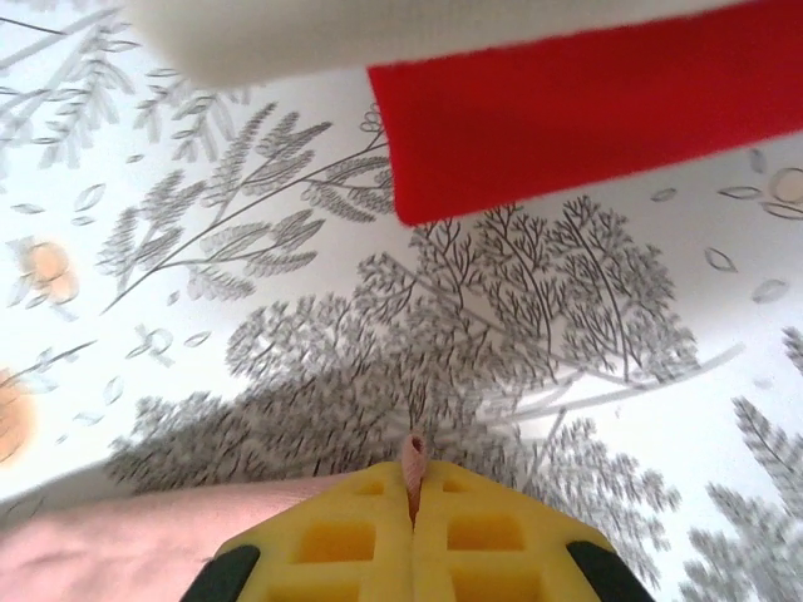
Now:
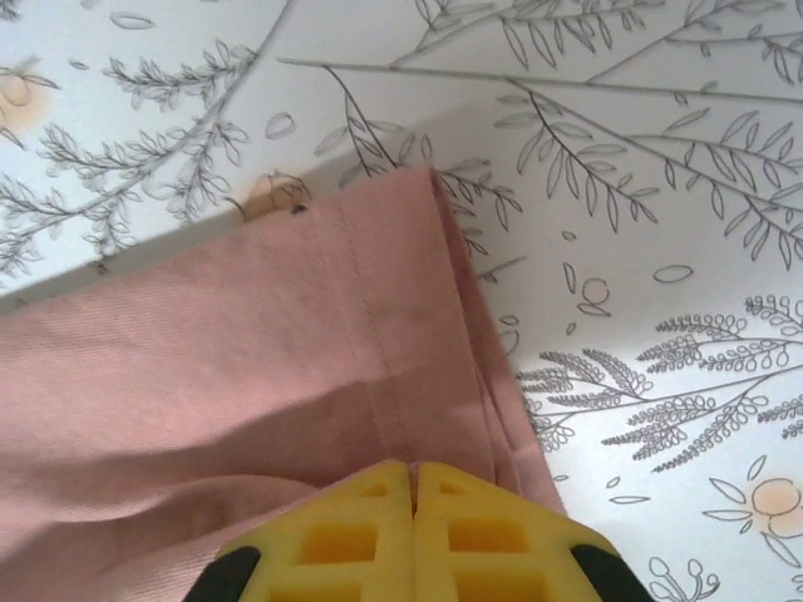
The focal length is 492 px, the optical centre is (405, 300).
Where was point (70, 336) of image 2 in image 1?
out of view
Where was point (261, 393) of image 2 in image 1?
out of view
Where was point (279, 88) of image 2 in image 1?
out of view
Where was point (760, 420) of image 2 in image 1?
out of view
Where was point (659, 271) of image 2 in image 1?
out of view
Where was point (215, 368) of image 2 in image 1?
out of view
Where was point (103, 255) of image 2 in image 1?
out of view
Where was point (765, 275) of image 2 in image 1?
out of view
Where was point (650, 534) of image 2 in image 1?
out of view
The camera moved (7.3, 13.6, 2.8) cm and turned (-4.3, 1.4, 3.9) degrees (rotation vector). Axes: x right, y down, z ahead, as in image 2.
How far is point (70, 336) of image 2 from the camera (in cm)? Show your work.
In image 1: out of view, so can't triangulate
Estimated depth ≈ 11.6 cm
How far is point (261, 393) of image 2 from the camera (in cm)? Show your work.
In image 1: out of view, so can't triangulate
Estimated depth ≈ 11.6 cm
